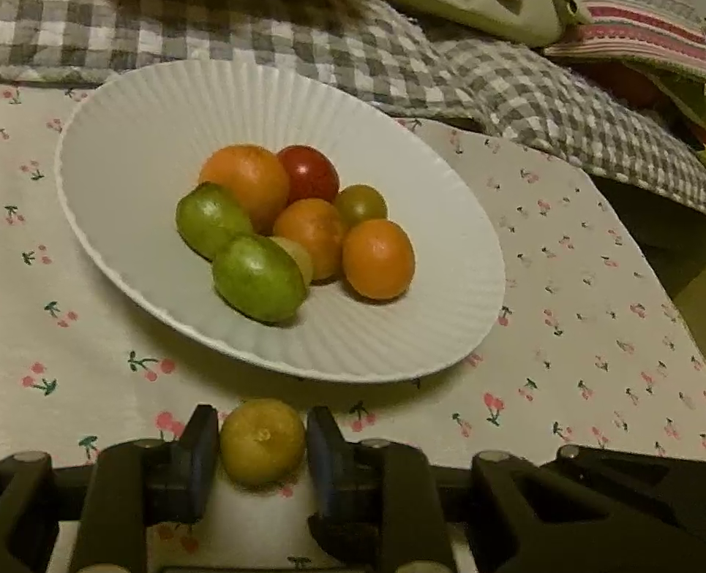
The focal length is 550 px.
camera-to-pixel (686, 7) distance	24.0in
estimated 3D distance, pixel (681, 218) to pixel (65, 20)	32.3in
pixel (681, 218) to pixel (234, 23) depth separation	15.4in
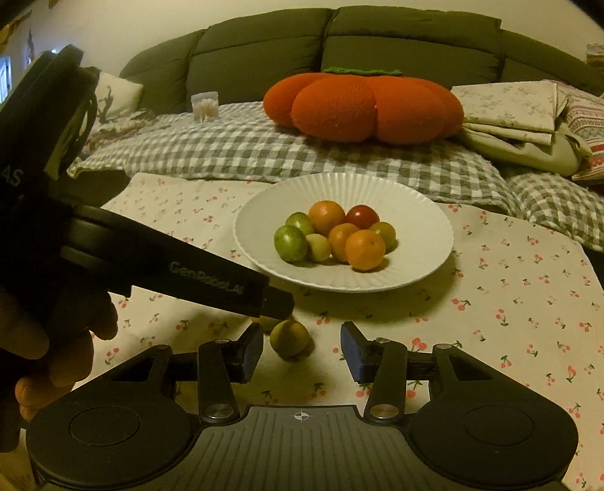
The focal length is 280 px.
camera-to-pixel (312, 95) distance	14.2in
estimated 3D distance, pixel (225, 362) to pixel (348, 57)	37.8in
